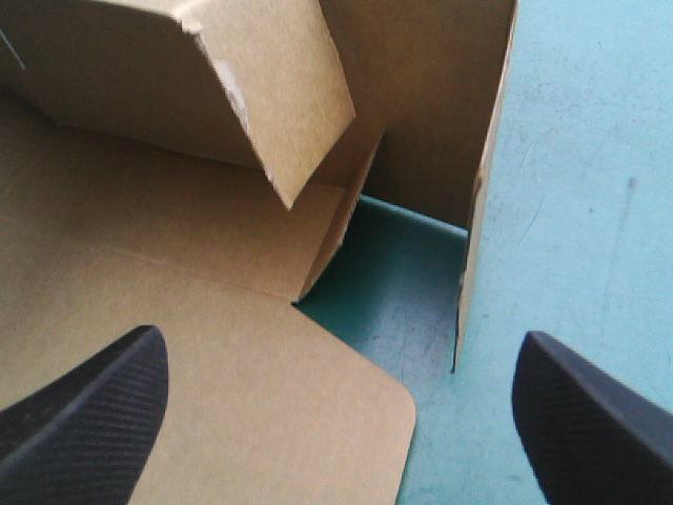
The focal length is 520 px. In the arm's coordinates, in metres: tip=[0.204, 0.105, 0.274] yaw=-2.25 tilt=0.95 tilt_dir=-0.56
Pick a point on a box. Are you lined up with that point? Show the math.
Box: pixel (143, 216)
Going straight down, the gripper lands at: (387, 482)
Offset right in the image ~ -0.176 m
Offset up in the image ~ 0.179 m
Image right, in the arm's axes = (cos(yaw), sin(yaw)) = (cos(-2.25), sin(-2.25)) = (-0.628, -0.778)
Image up, in the arm's axes = (-sin(yaw), cos(yaw)) = (0.778, -0.628)
Move = offset right * image right + offset up * image up = -0.176 * (-0.628, -0.778) + 0.179 * (0.778, -0.628) = (0.250, 0.025) m
Goal = tip + move = (0.204, 0.105) + (0.250, 0.025) = (0.454, 0.130) m
Distance to move = sqrt(0.250**2 + 0.025**2) = 0.251 m
Lined up (within 0.02 m)? 0.251 >= 0.02, so no
